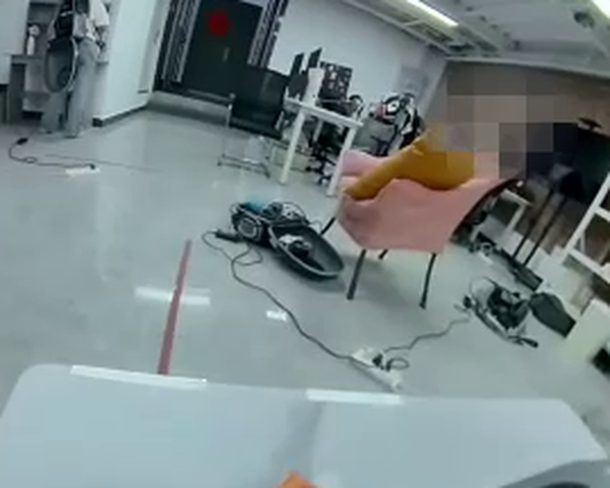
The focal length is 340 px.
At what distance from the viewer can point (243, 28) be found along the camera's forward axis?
573.8 cm

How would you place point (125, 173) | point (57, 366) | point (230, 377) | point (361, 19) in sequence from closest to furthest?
point (57, 366) → point (230, 377) → point (125, 173) → point (361, 19)

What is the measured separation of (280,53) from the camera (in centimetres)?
548.7

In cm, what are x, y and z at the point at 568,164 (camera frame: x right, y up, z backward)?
(262.2, 92.9, -303.3)

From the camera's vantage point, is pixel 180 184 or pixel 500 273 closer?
pixel 180 184

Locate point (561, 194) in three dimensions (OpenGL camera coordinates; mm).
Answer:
(2563, 621, -3061)

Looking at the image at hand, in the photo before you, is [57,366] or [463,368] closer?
[57,366]

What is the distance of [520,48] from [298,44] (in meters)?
3.341

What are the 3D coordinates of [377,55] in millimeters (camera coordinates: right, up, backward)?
(1150, 3133, -5490)

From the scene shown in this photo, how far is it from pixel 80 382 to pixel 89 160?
102.64 inches

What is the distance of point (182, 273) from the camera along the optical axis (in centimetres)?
138.2

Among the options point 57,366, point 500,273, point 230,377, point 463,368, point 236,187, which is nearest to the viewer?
point 57,366

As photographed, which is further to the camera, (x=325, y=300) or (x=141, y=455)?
(x=325, y=300)

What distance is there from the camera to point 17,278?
40.94 inches

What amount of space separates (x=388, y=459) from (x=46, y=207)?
1936 mm

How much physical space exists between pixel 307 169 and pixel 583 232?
297.3cm

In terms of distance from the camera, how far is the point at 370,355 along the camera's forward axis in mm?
1190

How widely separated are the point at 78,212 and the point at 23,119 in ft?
9.028

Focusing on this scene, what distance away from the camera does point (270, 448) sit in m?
0.323

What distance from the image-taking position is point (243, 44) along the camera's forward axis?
587.5cm

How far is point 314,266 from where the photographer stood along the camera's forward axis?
5.669 feet

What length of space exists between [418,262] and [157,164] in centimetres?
216.8

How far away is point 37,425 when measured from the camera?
0.257m
